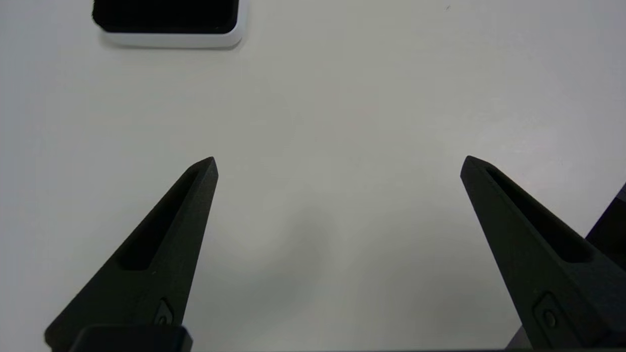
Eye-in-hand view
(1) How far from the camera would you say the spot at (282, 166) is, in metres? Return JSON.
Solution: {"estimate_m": 0.282}
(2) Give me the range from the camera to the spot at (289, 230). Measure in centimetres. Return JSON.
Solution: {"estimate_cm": 27.6}
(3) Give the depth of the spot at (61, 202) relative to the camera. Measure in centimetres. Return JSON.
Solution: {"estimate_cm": 30.2}
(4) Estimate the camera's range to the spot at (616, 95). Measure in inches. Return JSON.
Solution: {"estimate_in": 10.1}
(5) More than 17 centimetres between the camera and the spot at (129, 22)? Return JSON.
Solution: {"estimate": true}
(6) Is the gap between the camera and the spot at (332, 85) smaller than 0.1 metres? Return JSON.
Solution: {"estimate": false}
